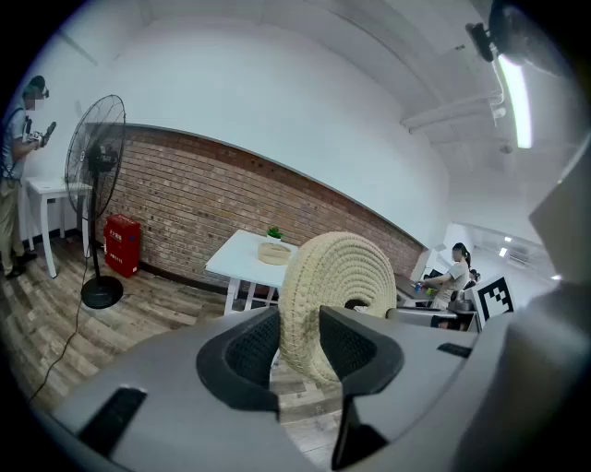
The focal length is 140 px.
More than 100 inches between the camera and the red brick wall located at (186, 207)? -> nope
More than 96 inches between the camera and the spot at (209, 176)? -> nope
More than 70 inches between the camera and the spot at (271, 222)? -> nope
More than 90 inches between the camera and the spot at (282, 173)? -> nope
More than 46 inches between the camera and the spot at (273, 254)? -> nope
More than 21 inches between the camera and the spot at (213, 212)? -> yep
